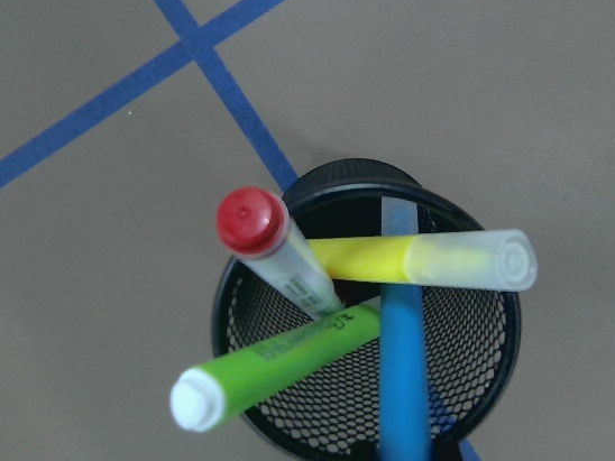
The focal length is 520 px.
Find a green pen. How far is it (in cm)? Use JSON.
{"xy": [216, 390], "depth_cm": 10.8}
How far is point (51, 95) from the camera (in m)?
0.224
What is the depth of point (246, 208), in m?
0.104
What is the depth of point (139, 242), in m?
0.238
